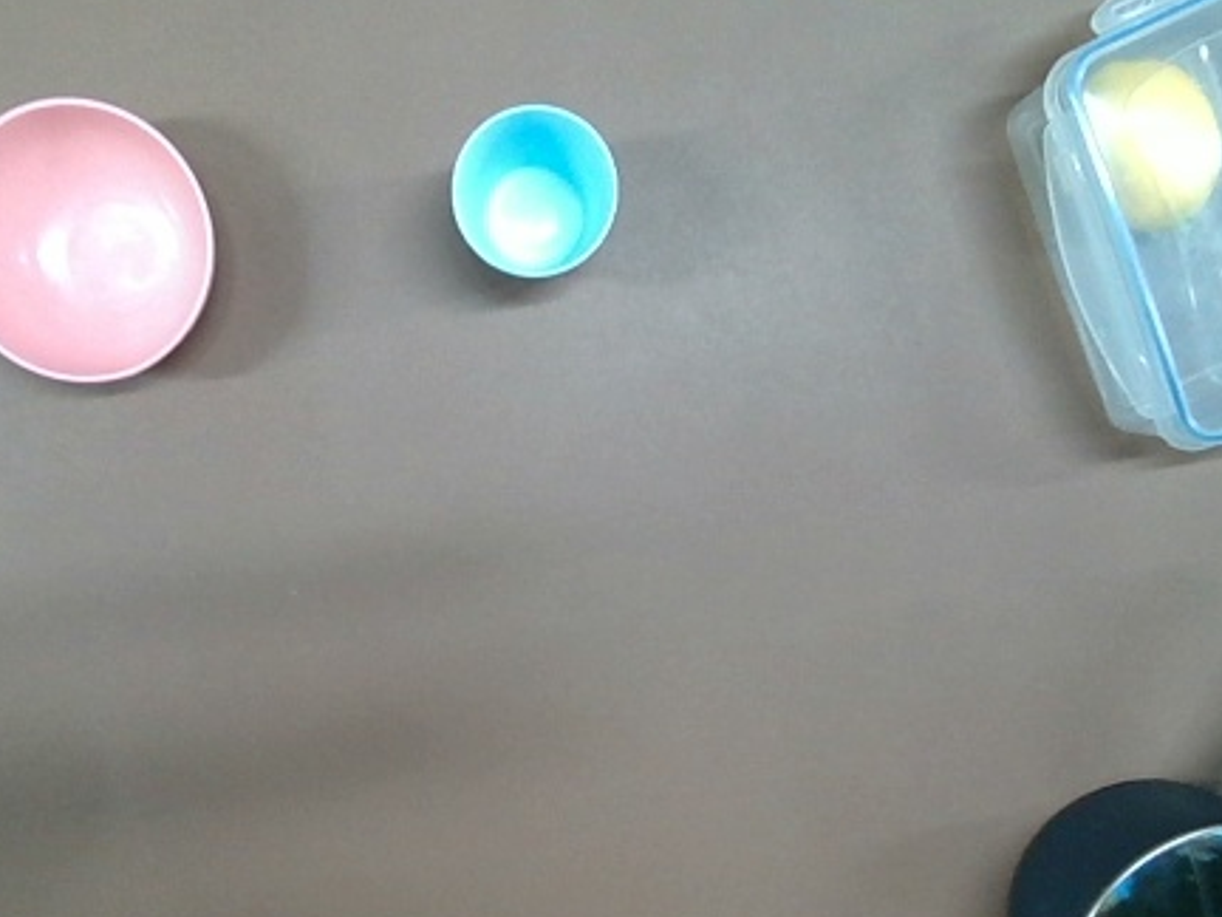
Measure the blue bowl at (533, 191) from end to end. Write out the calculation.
Physical span ≈ 8.3 cm
Edges: (534, 106), (534, 275)
Span in the image = 275 - 106 = 169 px
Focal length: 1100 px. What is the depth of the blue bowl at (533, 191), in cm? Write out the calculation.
Depth = focal length · physical span / span in the image = 1100 · 8.3 / 169 = 54.0 cm
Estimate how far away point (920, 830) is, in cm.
64.0
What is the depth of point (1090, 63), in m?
0.498
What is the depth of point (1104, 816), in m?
0.609
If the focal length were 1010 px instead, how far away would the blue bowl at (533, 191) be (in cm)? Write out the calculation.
Depth = focal length · physical span / span in the image = 1010 · 8.3 / 169 = 49.6 cm
